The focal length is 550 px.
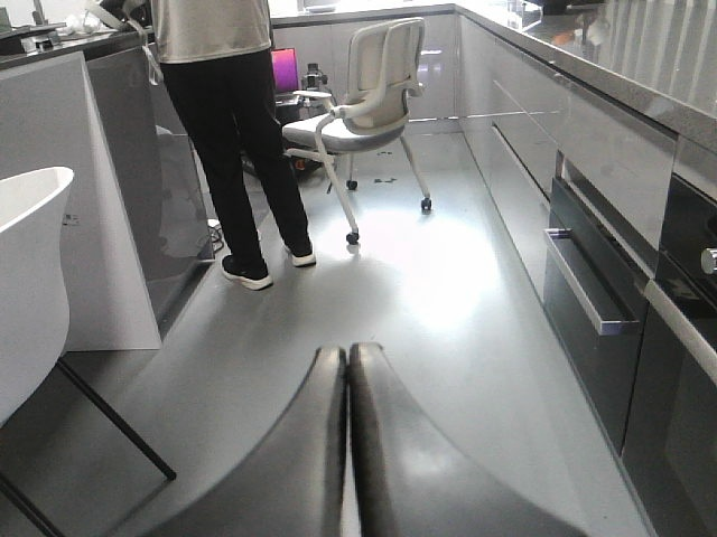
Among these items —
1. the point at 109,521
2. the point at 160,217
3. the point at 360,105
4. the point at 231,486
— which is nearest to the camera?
the point at 231,486

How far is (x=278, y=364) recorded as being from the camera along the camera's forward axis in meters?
1.659

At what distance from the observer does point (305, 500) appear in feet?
0.209

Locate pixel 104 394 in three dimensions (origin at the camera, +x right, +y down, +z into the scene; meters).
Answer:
(-0.688, 0.429, 1.602)

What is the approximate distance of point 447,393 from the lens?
4.861ft

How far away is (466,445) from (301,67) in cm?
294.5

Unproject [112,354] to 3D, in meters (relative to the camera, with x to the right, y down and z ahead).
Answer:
(-0.741, 0.349, 1.781)

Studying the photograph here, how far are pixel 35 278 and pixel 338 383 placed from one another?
868mm

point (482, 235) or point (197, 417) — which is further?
point (482, 235)

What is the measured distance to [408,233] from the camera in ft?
8.029

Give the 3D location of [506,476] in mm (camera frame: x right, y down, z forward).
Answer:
(357, 508, 1226)

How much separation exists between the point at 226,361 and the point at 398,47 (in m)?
1.354

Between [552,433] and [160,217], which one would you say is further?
[160,217]

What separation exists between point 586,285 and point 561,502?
453mm

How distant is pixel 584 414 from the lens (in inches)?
53.91

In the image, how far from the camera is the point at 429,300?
6.274ft

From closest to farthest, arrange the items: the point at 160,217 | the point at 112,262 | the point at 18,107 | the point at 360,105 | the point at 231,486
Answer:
the point at 231,486
the point at 18,107
the point at 112,262
the point at 160,217
the point at 360,105

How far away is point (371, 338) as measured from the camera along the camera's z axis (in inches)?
68.36

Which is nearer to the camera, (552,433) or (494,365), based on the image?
(552,433)

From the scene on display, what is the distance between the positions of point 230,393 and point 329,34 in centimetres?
276.6

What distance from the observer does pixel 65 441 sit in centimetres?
144.3

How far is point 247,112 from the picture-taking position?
73.80 inches

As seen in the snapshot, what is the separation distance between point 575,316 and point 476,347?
35.1cm
